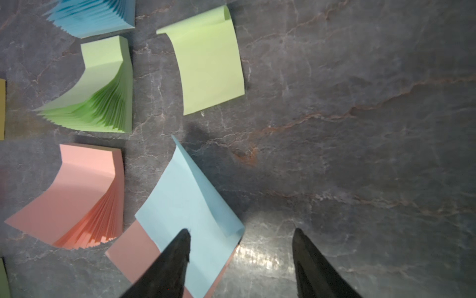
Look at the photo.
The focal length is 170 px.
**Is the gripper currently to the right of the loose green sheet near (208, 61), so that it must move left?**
yep

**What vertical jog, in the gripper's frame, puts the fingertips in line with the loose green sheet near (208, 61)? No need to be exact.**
It's 8 centimeters up.

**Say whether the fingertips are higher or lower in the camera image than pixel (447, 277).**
The fingertips are higher in the camera image.

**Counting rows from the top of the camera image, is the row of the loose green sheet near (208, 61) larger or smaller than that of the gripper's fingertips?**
The row number is smaller for the loose green sheet near (208, 61).

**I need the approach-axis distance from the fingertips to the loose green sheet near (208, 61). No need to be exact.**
Something like 7 centimeters.

